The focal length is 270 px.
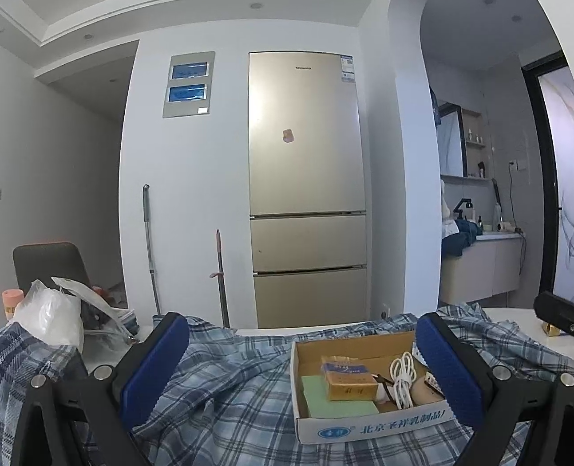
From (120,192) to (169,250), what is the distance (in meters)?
0.54

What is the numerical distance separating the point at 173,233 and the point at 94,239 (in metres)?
2.02

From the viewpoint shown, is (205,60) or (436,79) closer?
(205,60)

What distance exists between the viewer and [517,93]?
54.18 inches

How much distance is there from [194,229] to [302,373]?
1.46 metres

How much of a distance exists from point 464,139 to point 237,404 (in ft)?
7.56

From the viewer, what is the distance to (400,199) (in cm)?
139.0

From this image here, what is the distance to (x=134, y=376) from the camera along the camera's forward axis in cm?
6.6

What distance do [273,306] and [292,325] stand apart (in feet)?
0.43

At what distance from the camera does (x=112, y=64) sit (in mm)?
1806

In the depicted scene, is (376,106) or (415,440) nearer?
(415,440)

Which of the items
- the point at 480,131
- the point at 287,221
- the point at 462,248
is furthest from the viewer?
the point at 480,131

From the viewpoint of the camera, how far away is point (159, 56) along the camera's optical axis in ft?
5.09

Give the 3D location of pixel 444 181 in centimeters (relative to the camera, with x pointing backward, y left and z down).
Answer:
(-176.8, -117.0, -39.2)

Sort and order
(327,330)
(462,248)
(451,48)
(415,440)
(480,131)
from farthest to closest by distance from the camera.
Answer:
(480,131)
(451,48)
(462,248)
(327,330)
(415,440)

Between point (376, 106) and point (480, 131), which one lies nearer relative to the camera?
point (376, 106)

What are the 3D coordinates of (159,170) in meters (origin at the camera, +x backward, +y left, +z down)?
(-1.618, 0.838, -0.410)

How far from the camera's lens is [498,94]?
5.220 ft

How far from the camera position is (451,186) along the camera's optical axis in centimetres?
177.6

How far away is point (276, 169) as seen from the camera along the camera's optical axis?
46.39 inches

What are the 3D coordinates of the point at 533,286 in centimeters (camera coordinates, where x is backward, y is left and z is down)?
(-141.0, -187.1, 40.7)

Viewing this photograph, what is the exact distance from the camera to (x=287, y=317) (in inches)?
48.01

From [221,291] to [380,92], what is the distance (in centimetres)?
151.7
